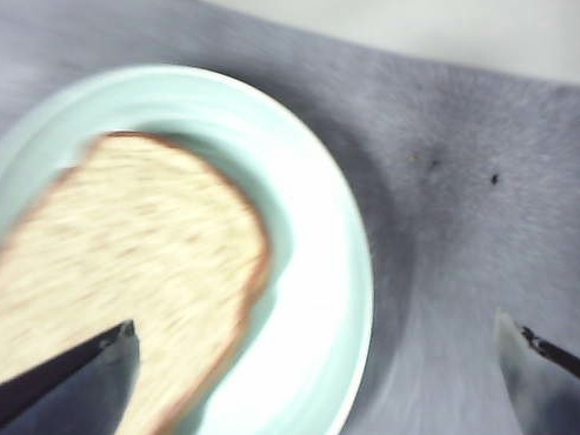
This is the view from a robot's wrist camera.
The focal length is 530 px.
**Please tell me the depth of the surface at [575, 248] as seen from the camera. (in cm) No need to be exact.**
Close to 20 cm.

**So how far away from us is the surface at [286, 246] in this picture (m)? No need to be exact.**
Depth: 0.23 m.

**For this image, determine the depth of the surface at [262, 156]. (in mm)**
Close to 234 mm.

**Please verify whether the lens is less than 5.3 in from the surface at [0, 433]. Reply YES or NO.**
YES.

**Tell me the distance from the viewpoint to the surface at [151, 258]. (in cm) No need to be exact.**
Depth: 23 cm.

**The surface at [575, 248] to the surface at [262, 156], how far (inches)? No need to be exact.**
Around 5 in.

